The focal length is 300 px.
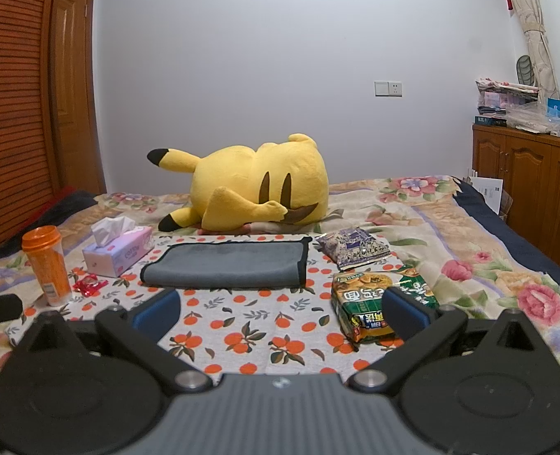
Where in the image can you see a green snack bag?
(375,302)

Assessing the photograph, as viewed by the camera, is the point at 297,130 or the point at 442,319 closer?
the point at 442,319

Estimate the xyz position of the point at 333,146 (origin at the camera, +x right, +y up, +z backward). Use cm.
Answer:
(32.5, 49.3, -179.3)

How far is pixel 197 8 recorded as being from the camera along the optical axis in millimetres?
1531

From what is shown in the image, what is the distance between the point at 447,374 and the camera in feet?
0.172

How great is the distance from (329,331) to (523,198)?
4.694ft

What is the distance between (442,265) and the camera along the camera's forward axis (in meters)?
0.552

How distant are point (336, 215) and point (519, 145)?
1.152 m

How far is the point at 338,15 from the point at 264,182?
141.9 centimetres

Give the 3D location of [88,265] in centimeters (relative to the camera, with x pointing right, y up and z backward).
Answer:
(-41.0, -8.5, -55.7)

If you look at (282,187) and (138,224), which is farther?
(138,224)

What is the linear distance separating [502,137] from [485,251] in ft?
3.879

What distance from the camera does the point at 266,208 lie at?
29.53 inches

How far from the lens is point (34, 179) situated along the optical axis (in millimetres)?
826

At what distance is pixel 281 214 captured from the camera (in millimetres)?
764

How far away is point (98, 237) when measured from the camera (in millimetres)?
541

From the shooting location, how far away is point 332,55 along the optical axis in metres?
1.598

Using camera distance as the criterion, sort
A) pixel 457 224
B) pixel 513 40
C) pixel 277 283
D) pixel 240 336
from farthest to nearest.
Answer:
pixel 513 40, pixel 457 224, pixel 277 283, pixel 240 336
